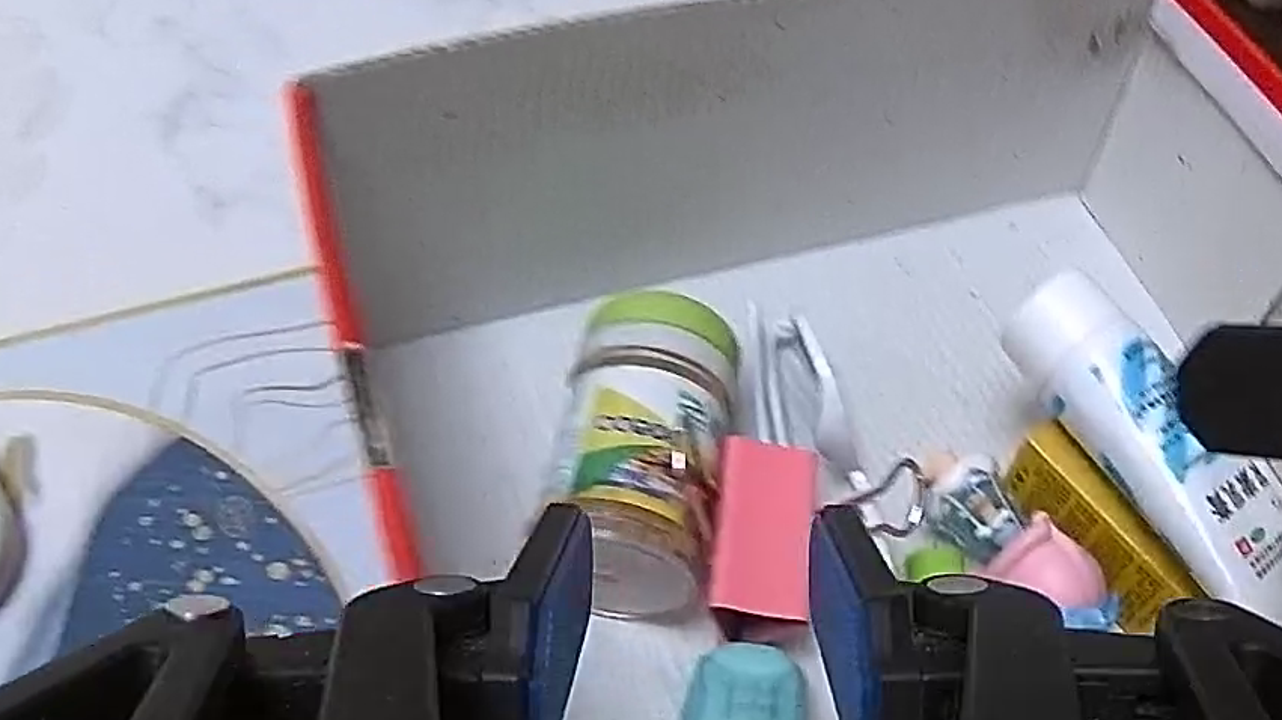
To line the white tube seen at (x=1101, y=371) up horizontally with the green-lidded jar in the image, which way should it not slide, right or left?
right
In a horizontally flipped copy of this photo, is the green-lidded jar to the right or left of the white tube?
right
